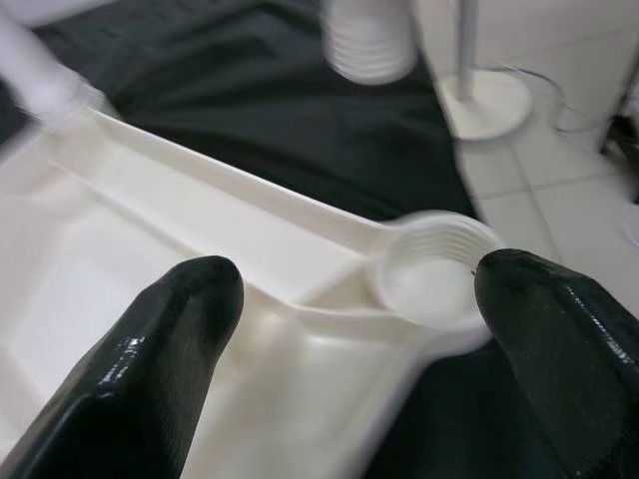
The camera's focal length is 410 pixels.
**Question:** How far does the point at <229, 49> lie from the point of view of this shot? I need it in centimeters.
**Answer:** Roughly 38.2 cm.

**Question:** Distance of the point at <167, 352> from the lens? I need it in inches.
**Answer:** Roughly 2.6 in.

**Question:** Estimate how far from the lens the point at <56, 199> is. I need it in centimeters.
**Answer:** Roughly 28.4 cm.

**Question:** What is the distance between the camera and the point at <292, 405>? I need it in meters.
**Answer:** Roughly 0.166 m.

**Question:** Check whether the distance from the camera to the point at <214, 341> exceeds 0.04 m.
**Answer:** Yes.

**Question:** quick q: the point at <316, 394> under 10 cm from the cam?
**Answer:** No.

